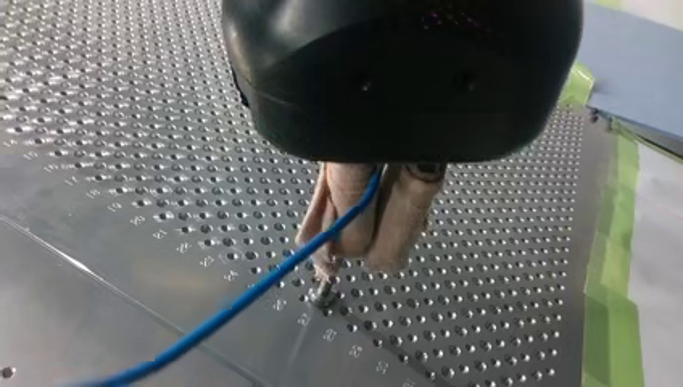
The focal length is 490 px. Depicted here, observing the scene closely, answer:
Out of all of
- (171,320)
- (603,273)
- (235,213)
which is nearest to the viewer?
(171,320)

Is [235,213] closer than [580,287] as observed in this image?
Yes

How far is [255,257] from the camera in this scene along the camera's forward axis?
0.36 m

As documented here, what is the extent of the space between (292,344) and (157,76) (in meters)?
0.33

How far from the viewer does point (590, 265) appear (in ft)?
1.57

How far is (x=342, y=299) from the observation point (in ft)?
1.16

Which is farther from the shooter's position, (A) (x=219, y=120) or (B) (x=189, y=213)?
(A) (x=219, y=120)

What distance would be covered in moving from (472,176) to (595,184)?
18.5 centimetres

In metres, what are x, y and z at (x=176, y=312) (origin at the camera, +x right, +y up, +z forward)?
(-0.107, -0.064, 0.306)

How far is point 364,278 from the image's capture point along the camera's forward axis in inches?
14.97

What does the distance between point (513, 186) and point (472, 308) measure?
211mm

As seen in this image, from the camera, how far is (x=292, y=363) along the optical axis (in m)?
0.30

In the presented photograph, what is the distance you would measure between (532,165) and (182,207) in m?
0.42

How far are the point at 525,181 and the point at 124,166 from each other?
1.378ft

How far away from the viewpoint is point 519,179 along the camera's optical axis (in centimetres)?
56.2

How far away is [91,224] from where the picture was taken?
0.34 meters

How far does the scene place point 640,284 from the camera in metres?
0.48

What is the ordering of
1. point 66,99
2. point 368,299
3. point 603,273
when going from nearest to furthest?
point 368,299 < point 66,99 < point 603,273

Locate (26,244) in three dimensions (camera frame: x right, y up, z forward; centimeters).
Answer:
(-20.3, -2.2, 31.0)

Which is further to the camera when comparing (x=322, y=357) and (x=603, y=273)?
(x=603, y=273)

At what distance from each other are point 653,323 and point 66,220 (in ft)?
1.60

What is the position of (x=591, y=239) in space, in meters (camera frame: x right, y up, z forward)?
(0.256, -0.032, 0.513)

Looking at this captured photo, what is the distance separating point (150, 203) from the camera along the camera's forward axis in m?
0.37
